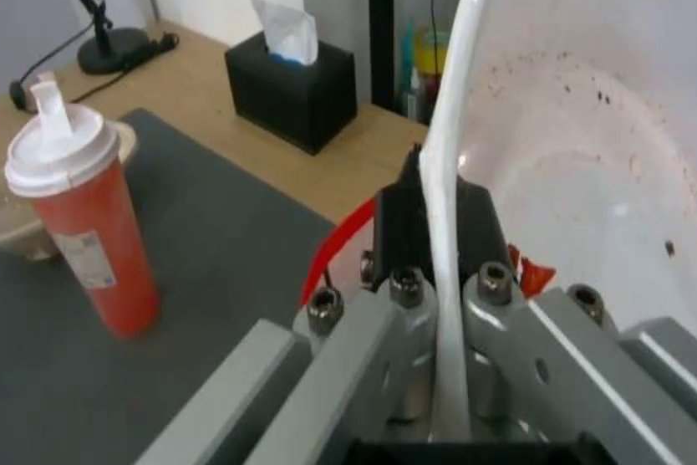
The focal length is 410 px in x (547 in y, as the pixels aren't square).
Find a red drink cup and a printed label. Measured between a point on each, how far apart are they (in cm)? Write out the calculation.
Red drink cup: at (63, 166), depth ~ 36.2 cm
Printed label: at (83, 249), depth ~ 39.8 cm
Offset in the image plane ~ 6.2 cm
Depth offset = 39.8 - 36.2 = 3.6 cm
Straight-line distance = sqrt(offset in the image plane**2 + depth offset**2) = sqrt(6.2**2 + 3.6**2) = 7.2 cm
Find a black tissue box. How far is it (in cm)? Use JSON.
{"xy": [300, 103], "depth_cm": 64.7}
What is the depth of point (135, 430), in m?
0.404
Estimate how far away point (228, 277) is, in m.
0.521
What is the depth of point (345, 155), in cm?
67.9
